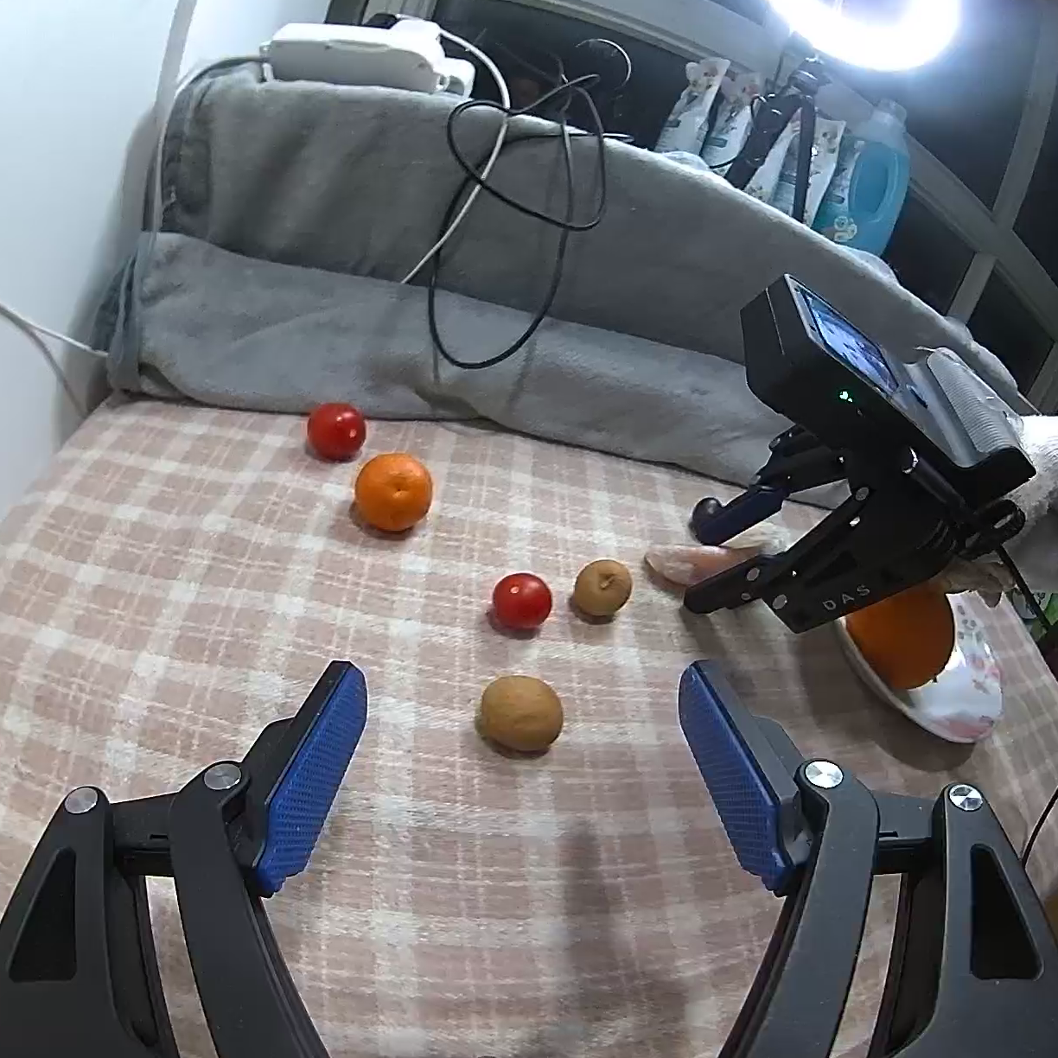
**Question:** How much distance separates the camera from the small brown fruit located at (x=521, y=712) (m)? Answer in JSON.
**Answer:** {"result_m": 0.17}

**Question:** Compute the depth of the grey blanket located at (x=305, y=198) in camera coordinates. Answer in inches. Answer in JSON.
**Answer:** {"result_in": 11}

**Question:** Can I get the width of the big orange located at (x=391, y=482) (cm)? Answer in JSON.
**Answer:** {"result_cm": 4}

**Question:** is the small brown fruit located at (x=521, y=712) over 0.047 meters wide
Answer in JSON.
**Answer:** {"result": false}

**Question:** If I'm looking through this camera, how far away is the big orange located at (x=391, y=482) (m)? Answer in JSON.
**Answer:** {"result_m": 0.23}

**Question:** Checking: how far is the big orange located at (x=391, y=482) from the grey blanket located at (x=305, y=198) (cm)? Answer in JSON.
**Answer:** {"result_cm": 21}

